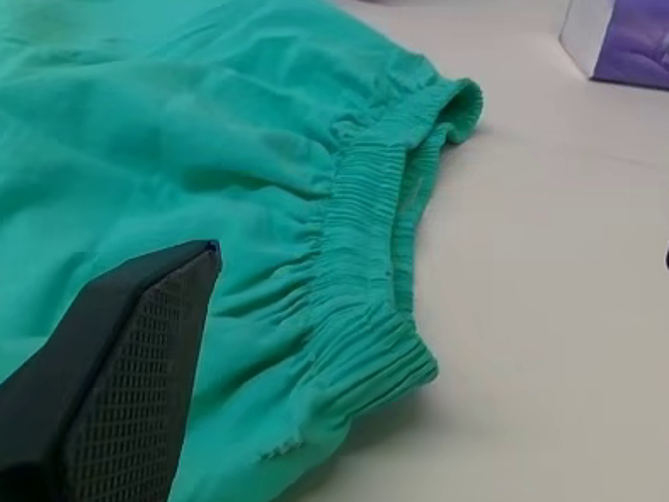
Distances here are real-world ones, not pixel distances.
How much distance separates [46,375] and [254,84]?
243 mm

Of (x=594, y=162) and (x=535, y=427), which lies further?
(x=594, y=162)

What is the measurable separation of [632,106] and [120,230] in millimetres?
324

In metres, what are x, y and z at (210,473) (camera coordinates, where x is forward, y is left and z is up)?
(0.153, 0.027, -0.049)

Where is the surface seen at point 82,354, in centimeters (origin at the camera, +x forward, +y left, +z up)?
(6.9, 2.5, -1.0)

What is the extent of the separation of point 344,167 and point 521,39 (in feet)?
0.95

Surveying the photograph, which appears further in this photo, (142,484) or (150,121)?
(150,121)

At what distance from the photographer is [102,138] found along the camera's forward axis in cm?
24.6

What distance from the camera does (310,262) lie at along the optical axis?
0.22 m

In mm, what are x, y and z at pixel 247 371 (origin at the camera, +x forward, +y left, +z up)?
(175, 22, -30)

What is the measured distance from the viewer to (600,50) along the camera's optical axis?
0.42 meters

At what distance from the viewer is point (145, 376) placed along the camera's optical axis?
7.7 cm

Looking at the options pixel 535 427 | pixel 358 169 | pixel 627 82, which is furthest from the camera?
pixel 627 82

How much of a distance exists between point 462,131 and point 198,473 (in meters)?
0.23

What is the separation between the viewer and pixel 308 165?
263 mm

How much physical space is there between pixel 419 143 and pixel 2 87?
16.6cm

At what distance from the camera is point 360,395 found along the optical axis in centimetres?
17.1

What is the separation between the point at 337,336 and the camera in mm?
184

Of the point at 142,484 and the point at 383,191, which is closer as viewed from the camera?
the point at 142,484

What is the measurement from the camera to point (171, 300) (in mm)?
85

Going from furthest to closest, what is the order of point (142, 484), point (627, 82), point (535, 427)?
point (627, 82)
point (535, 427)
point (142, 484)

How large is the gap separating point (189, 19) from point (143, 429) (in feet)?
1.07

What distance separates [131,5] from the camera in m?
0.38
